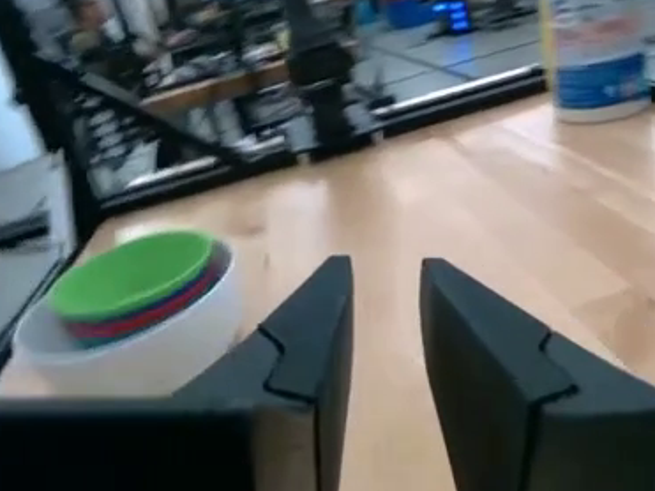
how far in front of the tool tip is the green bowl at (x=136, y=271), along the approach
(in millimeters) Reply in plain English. Counting only the direction the gripper points, the green bowl at (x=136, y=271) is ahead of the jaw tips by 339 mm.
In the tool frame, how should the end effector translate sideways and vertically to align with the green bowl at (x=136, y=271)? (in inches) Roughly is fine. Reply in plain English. To center the green bowl at (x=136, y=271) on the tool axis, the gripper moves 7 in left and 7 in down.
